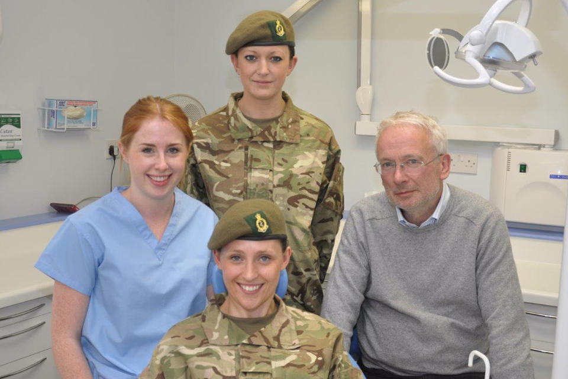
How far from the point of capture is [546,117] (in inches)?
101

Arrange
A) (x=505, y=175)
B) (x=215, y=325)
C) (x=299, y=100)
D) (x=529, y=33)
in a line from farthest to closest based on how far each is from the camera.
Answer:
(x=299, y=100) → (x=505, y=175) → (x=215, y=325) → (x=529, y=33)

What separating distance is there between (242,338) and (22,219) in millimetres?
1517

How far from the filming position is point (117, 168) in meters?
3.08

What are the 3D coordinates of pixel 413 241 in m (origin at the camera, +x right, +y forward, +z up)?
(0.37, 1.74, -0.15)

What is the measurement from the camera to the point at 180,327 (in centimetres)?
142

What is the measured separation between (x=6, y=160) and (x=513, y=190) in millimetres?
2076

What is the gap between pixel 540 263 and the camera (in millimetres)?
2455

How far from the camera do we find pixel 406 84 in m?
2.83

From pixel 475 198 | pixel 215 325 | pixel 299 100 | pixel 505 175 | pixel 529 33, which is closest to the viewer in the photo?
pixel 529 33

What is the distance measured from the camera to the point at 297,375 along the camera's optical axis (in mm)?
1398

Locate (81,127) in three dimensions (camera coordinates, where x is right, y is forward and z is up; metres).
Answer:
(-0.93, 2.80, 0.28)

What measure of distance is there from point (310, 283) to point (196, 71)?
6.00 feet

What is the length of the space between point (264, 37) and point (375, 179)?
53.3 inches

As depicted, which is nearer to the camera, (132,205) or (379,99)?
(132,205)

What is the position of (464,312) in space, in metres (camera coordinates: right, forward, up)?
(0.51, 1.73, -0.35)

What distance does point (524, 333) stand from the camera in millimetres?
1666

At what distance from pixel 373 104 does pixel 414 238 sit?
4.27 ft

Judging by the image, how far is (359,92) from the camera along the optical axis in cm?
284

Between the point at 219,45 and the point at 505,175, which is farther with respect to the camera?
the point at 219,45

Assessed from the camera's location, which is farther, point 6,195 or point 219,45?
point 219,45

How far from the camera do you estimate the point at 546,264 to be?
2449 mm

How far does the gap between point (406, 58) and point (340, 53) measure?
34 cm
